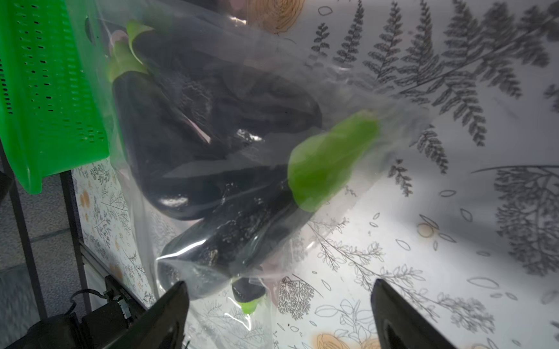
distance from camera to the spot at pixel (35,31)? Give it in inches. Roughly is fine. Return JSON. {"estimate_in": 9}
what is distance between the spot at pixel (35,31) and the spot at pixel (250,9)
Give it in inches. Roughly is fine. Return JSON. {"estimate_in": 10}
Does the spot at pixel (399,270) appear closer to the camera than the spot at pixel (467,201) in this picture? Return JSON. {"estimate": false}
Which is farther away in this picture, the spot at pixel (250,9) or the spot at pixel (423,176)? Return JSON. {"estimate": "spot at pixel (250,9)"}
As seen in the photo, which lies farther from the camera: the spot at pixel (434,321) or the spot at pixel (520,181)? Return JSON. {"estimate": "spot at pixel (434,321)"}
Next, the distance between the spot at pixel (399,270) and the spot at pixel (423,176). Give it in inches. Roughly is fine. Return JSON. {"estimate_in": 2}
